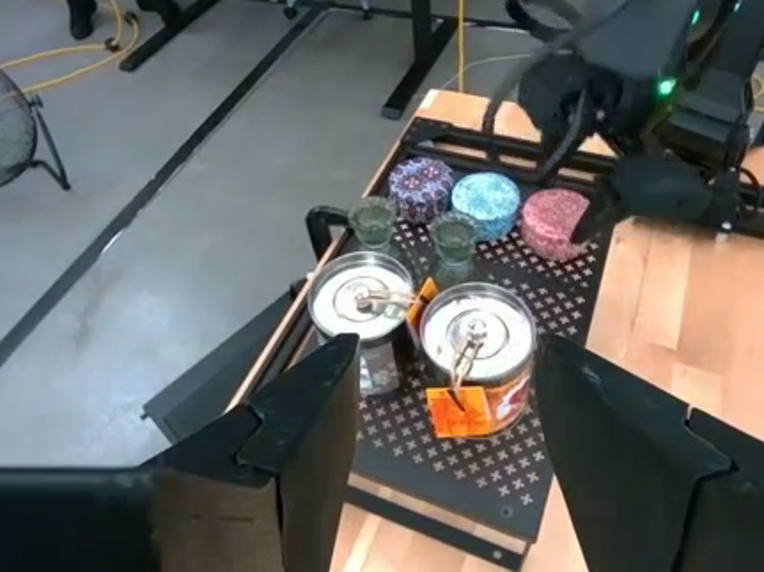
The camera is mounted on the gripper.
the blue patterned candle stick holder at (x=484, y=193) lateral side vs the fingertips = right
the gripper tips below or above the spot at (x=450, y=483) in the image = above
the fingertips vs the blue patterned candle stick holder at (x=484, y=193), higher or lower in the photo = lower
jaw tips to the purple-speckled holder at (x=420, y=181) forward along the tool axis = 440 mm
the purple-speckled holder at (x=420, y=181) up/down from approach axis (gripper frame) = down by 61 mm
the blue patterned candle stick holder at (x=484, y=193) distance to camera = 528 mm
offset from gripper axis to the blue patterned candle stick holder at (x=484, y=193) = right by 72 mm, down by 68 mm
